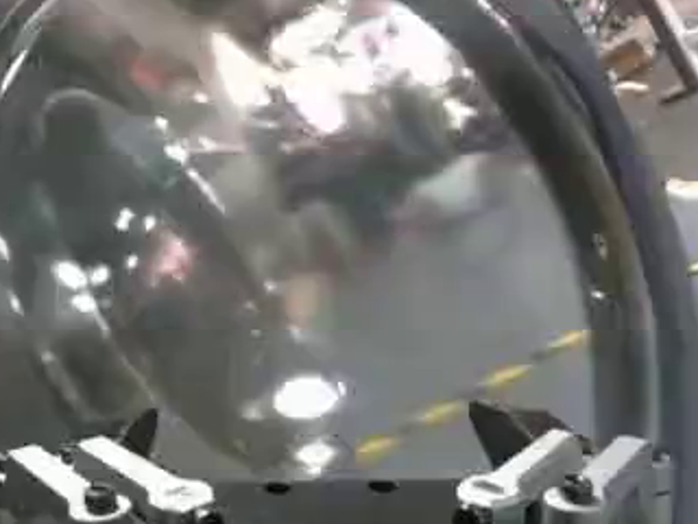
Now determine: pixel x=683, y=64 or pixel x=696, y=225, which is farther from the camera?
pixel x=683, y=64
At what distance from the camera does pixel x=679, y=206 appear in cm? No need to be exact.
Maybe 223 cm.
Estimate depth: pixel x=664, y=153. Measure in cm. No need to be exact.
I'd estimate 299 cm.
